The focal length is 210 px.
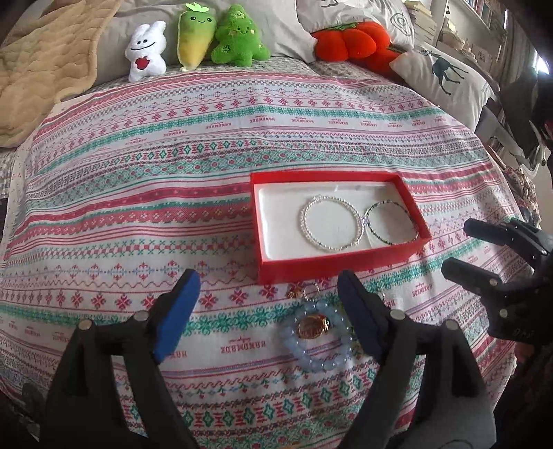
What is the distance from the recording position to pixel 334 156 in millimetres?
288

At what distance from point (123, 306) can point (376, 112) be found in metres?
0.525

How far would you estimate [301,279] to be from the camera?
19.7cm

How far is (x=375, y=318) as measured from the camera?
6.8 cm

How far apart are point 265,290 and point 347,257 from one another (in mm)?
82

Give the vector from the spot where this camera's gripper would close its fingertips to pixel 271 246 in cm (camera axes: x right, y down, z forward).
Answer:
(0.3, -1.1, 4.6)

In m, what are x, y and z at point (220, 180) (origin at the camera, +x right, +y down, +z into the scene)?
(-0.057, -0.045, 0.251)

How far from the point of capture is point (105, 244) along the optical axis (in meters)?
0.184

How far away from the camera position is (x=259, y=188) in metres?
0.206

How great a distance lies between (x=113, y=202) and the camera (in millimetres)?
217

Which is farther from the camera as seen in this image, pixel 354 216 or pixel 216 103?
pixel 216 103

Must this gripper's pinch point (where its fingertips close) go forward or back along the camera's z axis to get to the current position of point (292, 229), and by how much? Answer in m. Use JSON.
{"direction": "forward", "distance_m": 0.061}

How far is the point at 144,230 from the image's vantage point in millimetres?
199

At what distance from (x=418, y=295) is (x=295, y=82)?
0.427 meters

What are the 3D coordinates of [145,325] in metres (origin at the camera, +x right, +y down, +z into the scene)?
(-0.047, 0.042, 0.065)

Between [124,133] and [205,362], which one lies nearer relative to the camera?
[205,362]

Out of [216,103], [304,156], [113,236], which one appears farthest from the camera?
[216,103]

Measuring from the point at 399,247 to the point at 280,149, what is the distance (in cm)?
19.1

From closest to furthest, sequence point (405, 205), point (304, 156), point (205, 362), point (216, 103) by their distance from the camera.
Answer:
point (205, 362), point (405, 205), point (304, 156), point (216, 103)

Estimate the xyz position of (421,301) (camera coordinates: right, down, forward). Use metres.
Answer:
(0.182, 0.098, 0.188)

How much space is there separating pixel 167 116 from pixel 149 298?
11.62 inches

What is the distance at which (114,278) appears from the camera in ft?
0.539

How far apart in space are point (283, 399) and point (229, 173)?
0.826 feet

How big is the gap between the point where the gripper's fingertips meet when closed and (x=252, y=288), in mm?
73

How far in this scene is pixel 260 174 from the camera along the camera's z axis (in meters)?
0.201

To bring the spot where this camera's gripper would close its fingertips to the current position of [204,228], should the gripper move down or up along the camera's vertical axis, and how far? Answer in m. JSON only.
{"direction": "up", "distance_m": 0.023}
